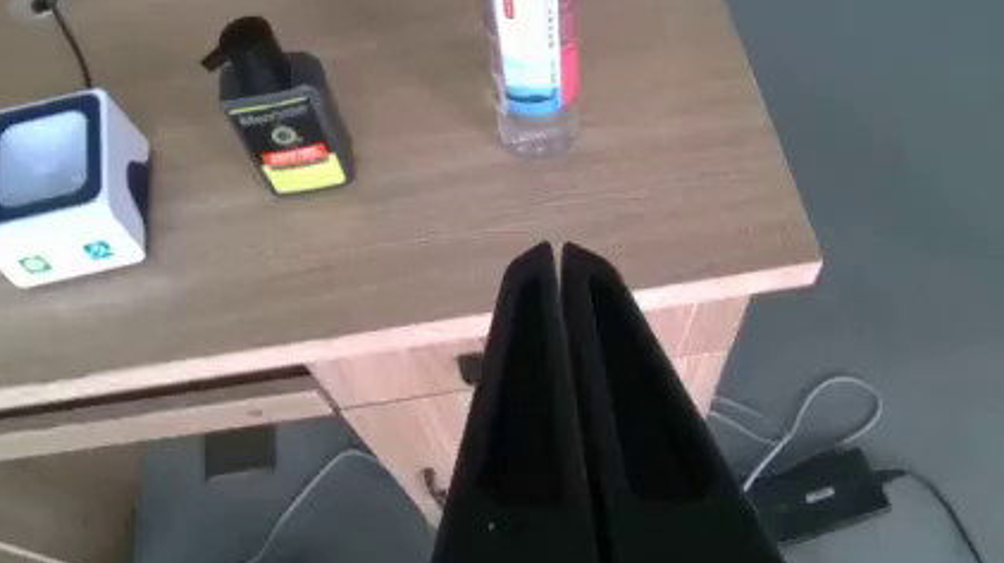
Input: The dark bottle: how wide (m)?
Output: 0.067 m.
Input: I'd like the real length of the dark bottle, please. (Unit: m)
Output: 0.129 m.
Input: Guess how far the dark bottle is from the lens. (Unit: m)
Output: 0.488 m.
